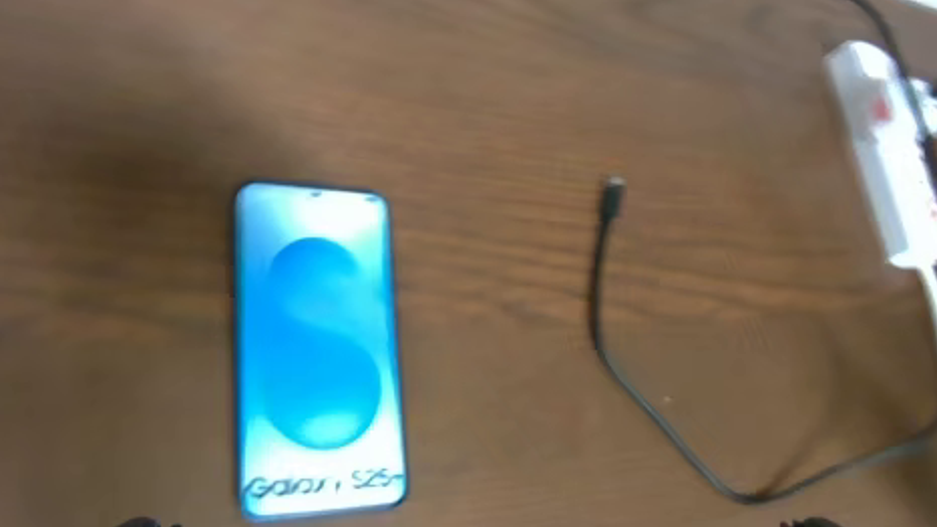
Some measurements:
Would the white adapter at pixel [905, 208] need a longer hook than the phone to pull it in to the camera?
(A) no
(B) yes
B
If something struck the phone on its right as seen in the photo, would the phone move toward the edge or the middle of the frame?
(A) the middle
(B) the edge
B
If the arm picks up objects in order from the right of the image to the left, which does it grab first, the phone or the white adapter?
(A) the phone
(B) the white adapter
B
If a gradient fades the image to black at its top edge, which of the phone or the white adapter would be dimmed more?
(A) the white adapter
(B) the phone
A
When a scanner sweeps this picture from top to bottom, does it reach the white adapter later than the phone?
(A) yes
(B) no
B
